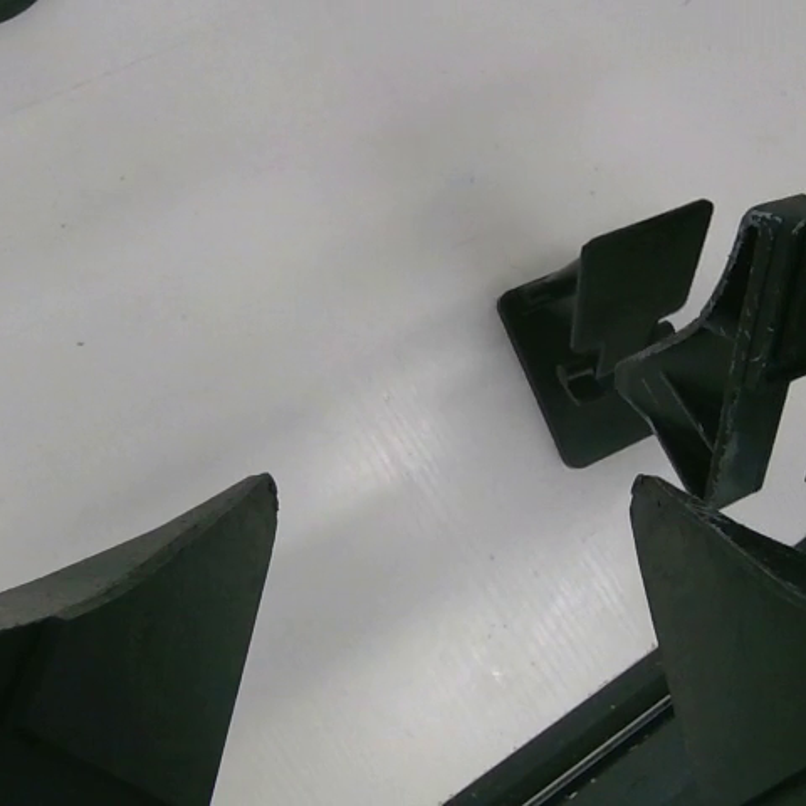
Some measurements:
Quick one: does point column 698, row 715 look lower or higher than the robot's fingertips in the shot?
lower

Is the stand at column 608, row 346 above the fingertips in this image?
yes

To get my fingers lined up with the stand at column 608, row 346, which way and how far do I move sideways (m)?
0.075 m to the right

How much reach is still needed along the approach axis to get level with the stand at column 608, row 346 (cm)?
15.2 cm

